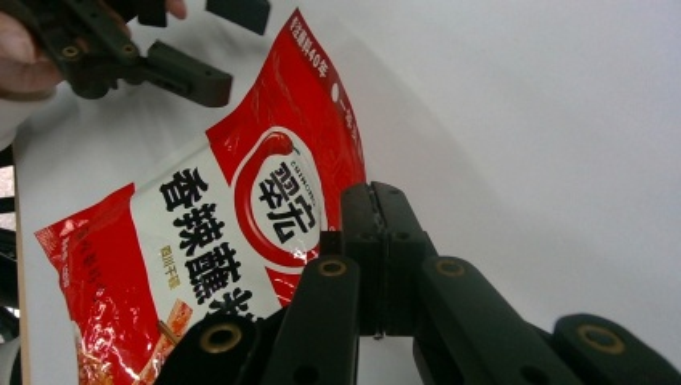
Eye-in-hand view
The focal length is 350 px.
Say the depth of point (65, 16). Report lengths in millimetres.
165 millimeters

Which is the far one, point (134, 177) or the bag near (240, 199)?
point (134, 177)

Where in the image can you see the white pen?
There isn't a white pen in this view.

